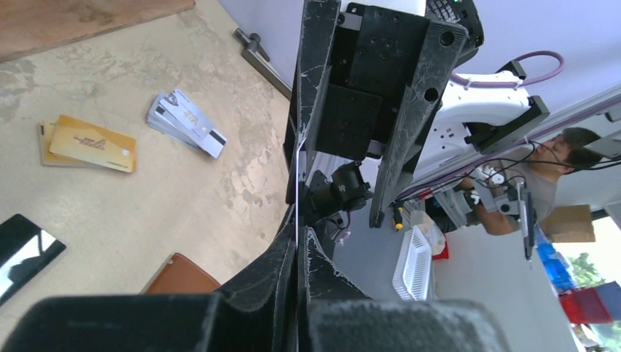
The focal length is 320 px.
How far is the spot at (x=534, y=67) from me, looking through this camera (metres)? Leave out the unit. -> 0.665
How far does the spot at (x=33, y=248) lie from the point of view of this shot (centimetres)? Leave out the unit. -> 29.9
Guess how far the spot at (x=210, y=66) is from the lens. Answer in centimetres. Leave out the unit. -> 64.1
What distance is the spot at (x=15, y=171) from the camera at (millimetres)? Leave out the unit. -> 325
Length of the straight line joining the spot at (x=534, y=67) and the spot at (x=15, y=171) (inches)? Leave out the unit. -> 34.7
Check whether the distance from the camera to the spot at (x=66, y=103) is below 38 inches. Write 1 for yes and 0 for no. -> 1
